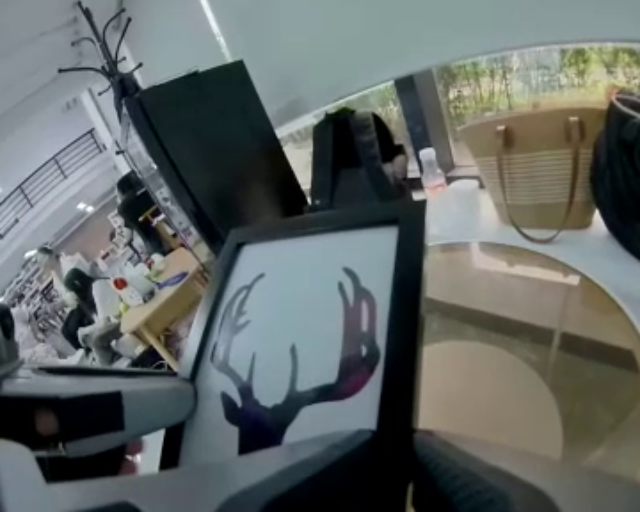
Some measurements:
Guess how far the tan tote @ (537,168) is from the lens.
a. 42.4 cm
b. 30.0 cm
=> a
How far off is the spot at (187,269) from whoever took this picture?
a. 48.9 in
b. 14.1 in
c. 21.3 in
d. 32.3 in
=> a
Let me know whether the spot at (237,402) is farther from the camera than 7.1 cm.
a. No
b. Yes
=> b
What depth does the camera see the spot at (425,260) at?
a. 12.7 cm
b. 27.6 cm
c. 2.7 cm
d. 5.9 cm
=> a
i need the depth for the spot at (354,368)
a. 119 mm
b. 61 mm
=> a
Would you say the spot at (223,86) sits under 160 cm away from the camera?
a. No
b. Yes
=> b
